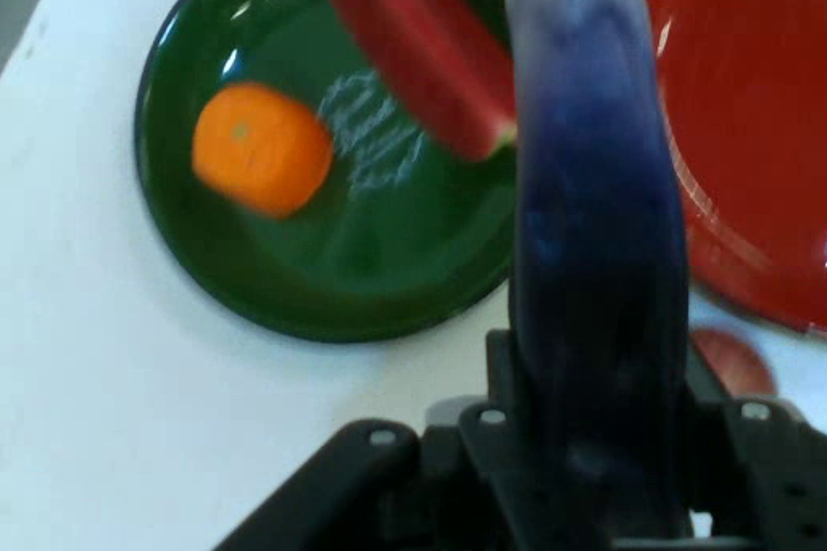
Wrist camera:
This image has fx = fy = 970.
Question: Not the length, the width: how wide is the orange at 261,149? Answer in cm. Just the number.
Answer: 6.7

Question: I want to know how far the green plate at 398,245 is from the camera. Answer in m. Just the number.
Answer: 0.479

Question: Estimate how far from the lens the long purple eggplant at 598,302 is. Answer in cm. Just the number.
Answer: 14.6

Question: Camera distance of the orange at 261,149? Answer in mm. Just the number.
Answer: 449

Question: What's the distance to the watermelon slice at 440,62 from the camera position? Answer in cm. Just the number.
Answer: 40.8

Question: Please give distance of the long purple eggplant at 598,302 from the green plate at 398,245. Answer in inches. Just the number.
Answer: 13.2

